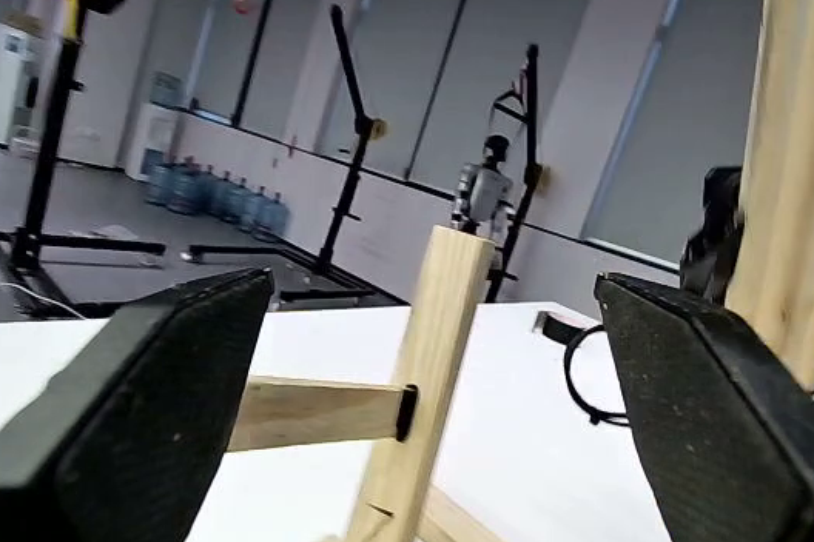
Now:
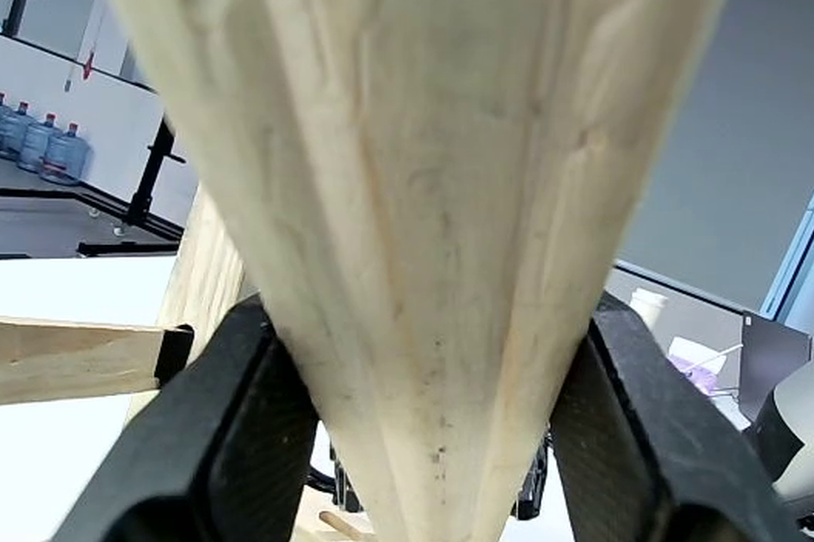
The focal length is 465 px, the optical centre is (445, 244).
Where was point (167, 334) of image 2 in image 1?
[404, 393]
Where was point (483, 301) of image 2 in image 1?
hidden
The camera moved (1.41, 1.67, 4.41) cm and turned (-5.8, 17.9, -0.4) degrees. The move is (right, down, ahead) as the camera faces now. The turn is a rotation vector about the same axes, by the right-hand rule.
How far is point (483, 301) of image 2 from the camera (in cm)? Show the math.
In image 1: hidden, so can't triangulate
Estimated depth ≈ 5.6 cm
